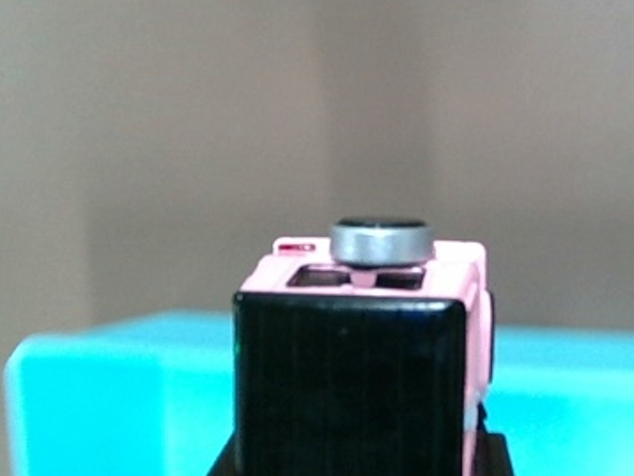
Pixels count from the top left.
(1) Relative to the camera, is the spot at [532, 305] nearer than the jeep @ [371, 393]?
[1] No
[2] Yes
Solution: [1]
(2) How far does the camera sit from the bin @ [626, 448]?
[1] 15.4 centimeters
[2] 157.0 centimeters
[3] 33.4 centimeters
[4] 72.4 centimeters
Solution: [3]
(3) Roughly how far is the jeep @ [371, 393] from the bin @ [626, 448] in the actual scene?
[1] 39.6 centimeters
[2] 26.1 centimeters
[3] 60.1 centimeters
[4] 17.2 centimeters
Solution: [2]
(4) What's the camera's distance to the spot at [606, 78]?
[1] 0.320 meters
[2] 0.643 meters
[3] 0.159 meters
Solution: [1]
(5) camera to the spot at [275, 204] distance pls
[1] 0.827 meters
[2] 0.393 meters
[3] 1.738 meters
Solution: [2]
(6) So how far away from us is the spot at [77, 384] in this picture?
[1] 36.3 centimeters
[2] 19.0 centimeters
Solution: [1]
